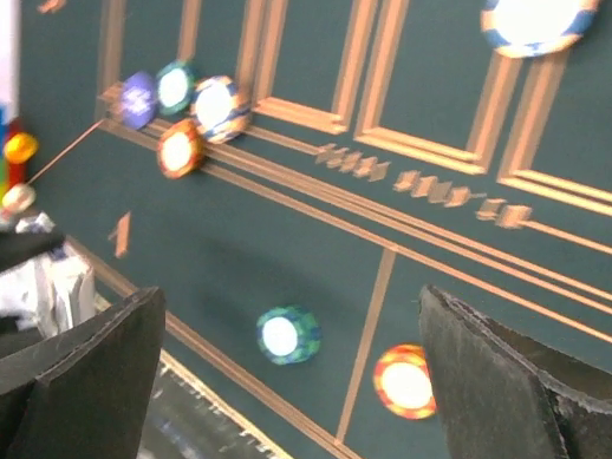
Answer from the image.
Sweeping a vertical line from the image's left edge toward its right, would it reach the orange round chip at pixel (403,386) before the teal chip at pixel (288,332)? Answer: No
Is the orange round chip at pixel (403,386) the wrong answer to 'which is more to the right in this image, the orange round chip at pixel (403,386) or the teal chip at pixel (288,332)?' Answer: No
